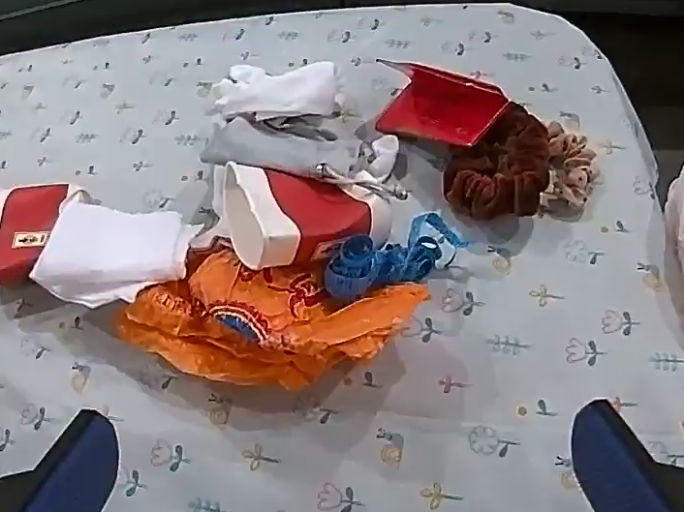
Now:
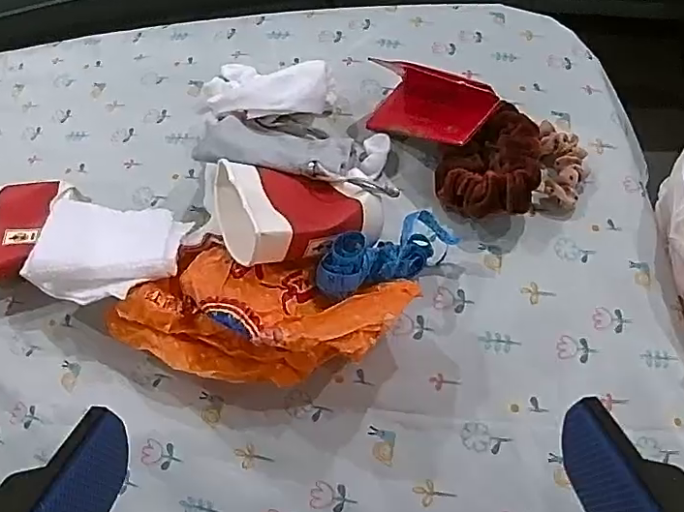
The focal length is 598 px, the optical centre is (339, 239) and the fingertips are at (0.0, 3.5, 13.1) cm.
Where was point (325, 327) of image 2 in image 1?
[334, 331]
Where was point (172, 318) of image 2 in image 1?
[182, 321]
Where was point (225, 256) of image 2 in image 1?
[233, 259]
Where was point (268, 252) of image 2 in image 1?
[276, 255]
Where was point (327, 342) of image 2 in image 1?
[336, 345]
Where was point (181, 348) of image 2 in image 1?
[190, 351]
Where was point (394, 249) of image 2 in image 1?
[402, 251]
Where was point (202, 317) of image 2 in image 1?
[210, 320]
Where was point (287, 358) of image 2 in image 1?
[295, 361]
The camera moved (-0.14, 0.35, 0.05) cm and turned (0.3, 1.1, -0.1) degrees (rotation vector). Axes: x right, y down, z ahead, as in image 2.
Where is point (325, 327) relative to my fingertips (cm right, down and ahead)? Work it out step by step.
Match in image 1: (334, 331)
Lens distortion: small
With the camera's turn undone = (334, 331) rotated by (-0.3, -1.1, 0.1) degrees = (322, 334)
Parallax in y = 334 - 327 = 7 px, too small to triangulate
Depth by eye ~ 27.8 cm
Right of the camera = (x - centre x) * depth / focal length = (325 - 339) * 27.8 / 598 = -0.7 cm
Down from the camera = (y - centre y) * depth / focal length = (327 - 239) * 27.8 / 598 = 4.1 cm
Offset = (right, down, depth) - fingertips = (-0.7, 4.1, 27.8) - (0.0, 3.5, 13.1) = (-0.7, 0.6, 14.7) cm
Would the fingertips close on that exact spot? no
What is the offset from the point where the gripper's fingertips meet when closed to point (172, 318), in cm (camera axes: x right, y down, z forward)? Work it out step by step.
Match in image 1: (182, 321)
Lens distortion: small
With the camera's turn undone = (182, 321) rotated by (-0.3, -1.1, 0.1) degrees = (169, 324)
Parallax in y = 324 - 318 = 6 px, too small to triangulate
Depth by eye ~ 32.5 cm
Right of the camera ~ -9.4 cm
Down from the camera ~ 4.5 cm
Offset = (right, down, depth) - fingertips = (-9.4, 4.5, 32.5) - (0.0, 3.5, 13.1) = (-9.4, 1.0, 19.4) cm
Would the fingertips close on that exact spot? no
